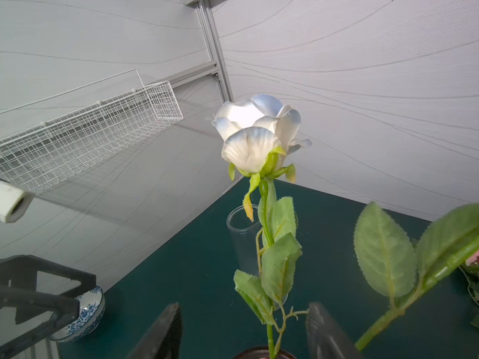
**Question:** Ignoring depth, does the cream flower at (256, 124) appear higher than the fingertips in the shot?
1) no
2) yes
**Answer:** 2

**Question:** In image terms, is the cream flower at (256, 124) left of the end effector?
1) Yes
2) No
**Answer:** 2

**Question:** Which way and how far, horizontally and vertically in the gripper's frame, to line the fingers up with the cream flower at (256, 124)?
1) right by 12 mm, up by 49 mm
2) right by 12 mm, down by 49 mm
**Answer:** 1

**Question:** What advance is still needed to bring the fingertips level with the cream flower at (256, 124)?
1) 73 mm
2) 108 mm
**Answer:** 2

